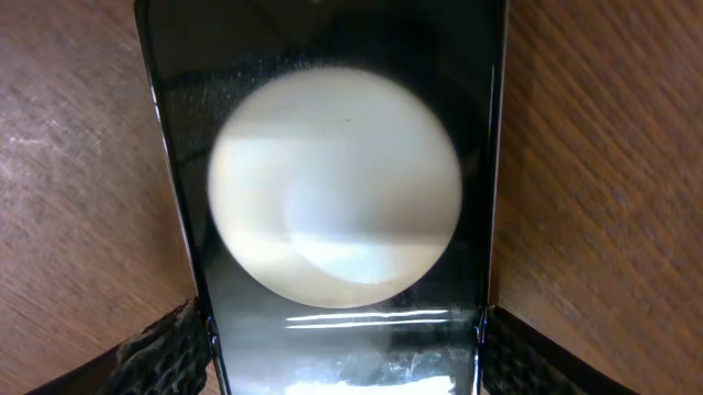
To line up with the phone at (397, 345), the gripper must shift right.
